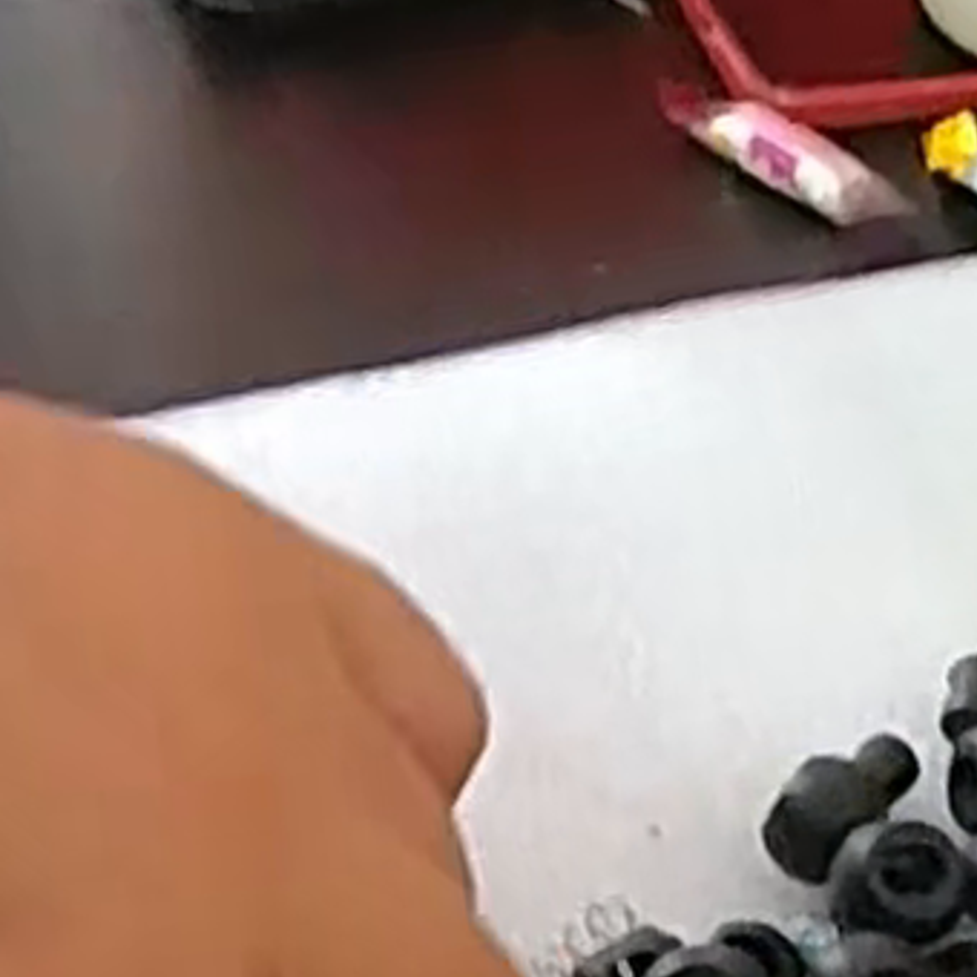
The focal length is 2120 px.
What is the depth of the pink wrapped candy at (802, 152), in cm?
43.9
